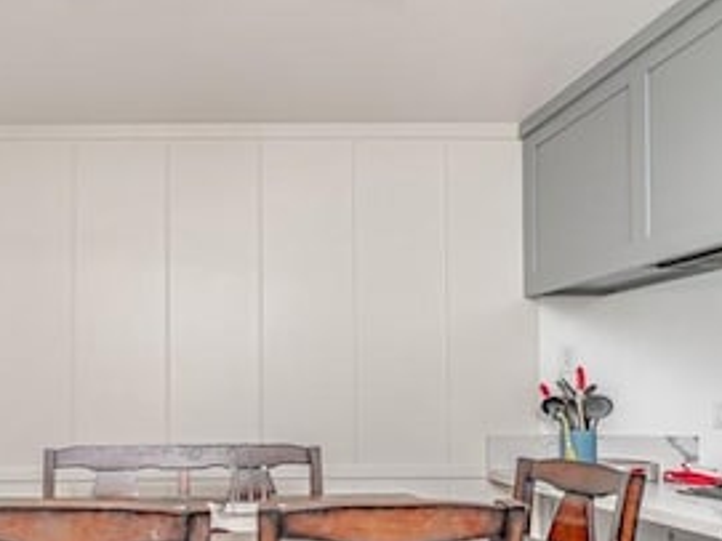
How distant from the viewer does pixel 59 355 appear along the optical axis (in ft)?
11.1

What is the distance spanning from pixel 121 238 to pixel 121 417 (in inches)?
31.3

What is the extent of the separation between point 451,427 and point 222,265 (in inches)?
49.4

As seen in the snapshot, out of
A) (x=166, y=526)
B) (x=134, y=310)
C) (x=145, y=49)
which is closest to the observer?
(x=166, y=526)

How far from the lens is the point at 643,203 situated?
10.1 ft

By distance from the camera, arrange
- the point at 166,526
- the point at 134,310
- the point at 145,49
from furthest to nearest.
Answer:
the point at 134,310, the point at 145,49, the point at 166,526

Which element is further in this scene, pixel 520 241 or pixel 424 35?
pixel 520 241

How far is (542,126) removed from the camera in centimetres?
381

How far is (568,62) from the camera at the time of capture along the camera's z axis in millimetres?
3293

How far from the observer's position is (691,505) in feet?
8.32

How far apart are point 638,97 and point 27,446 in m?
2.69

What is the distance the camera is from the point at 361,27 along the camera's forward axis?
2826 mm

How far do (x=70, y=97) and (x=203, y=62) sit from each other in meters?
0.63

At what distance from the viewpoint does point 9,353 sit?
11.0ft

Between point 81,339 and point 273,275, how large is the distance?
90 centimetres

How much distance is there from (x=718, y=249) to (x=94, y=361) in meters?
2.34

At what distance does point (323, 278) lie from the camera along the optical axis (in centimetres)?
371

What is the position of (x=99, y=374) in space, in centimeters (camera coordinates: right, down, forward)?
(-115, 45, 341)

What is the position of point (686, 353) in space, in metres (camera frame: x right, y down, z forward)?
(1.33, 0.38, 3.82)

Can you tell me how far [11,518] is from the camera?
1257 mm

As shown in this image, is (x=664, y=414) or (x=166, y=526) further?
(x=664, y=414)

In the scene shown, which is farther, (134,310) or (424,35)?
(134,310)

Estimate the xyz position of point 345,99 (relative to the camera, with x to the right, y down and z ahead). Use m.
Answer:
(-0.09, -0.68, 3.48)
